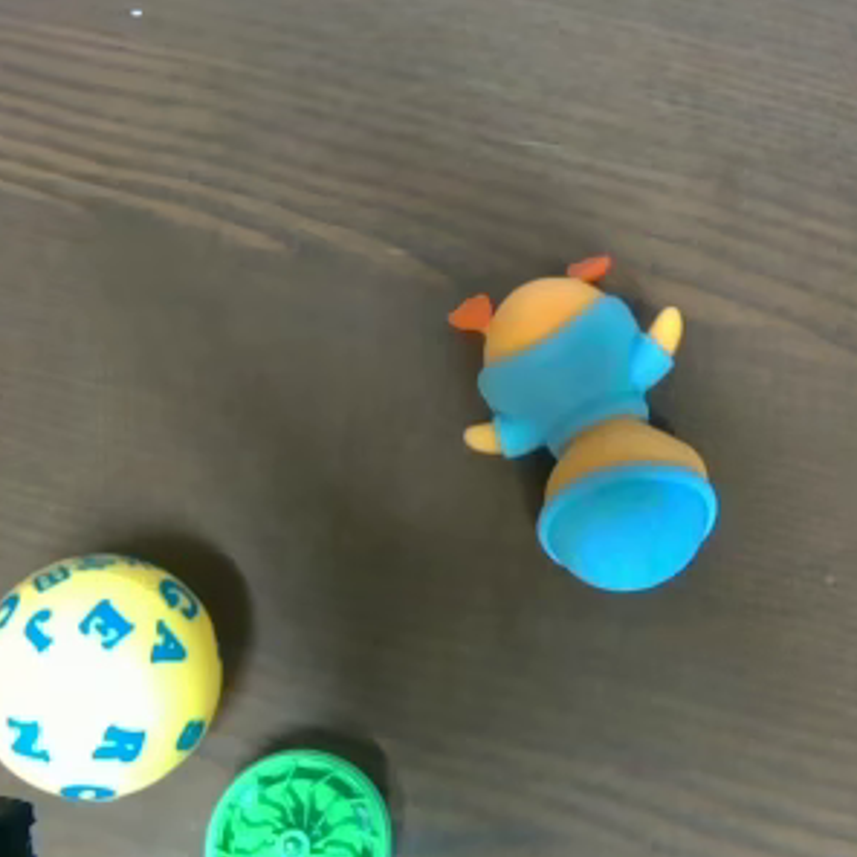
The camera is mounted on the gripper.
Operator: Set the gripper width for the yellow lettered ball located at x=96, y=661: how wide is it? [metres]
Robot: 0.062 metres
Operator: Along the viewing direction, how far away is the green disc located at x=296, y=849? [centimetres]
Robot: Close to 25.9 centimetres.
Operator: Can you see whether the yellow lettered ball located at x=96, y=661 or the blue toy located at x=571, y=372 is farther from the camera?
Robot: the blue toy
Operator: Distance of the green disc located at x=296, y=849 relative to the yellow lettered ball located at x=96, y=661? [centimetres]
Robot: 7.6 centimetres
